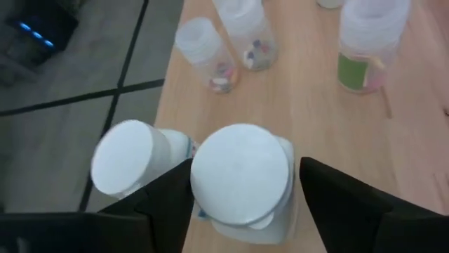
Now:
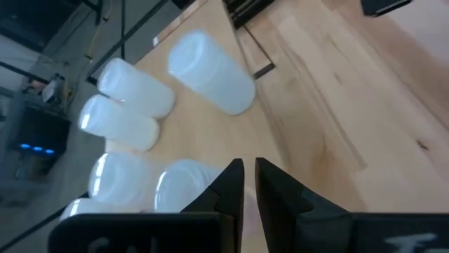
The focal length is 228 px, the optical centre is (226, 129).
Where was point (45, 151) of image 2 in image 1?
[45, 41]
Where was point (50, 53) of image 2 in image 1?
out of view
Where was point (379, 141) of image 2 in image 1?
[410, 102]
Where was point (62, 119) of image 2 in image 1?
[70, 16]
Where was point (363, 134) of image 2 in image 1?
[399, 94]
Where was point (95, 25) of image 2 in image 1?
out of view
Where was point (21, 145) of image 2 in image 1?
[21, 24]
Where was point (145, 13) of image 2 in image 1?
out of view
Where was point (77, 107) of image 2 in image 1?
[90, 10]
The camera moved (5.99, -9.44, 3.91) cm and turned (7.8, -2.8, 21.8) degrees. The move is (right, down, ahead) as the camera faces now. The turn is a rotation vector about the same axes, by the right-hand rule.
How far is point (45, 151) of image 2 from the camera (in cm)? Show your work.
Match in image 1: (45, 41)
Lens distortion: small
With the camera's turn undone = (45, 41) rotated by (-7.8, 2.8, -21.8) degrees = (53, 143)
Disparity in x = 53 - 45 = 8 px, too small to triangulate
Depth by eye ≈ 269.3 cm
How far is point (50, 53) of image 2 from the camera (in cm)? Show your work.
Match in image 1: out of view, so can't triangulate
Depth by eye ≈ 395.9 cm
